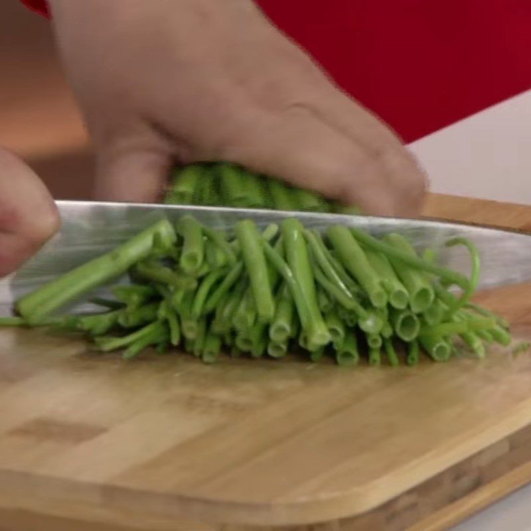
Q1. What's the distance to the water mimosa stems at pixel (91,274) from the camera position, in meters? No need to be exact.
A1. Somewhere near 0.73 m.

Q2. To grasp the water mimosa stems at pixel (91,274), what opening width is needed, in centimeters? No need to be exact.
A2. Around 1 cm across.

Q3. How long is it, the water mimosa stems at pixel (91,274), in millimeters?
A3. It measures roughly 62 mm.

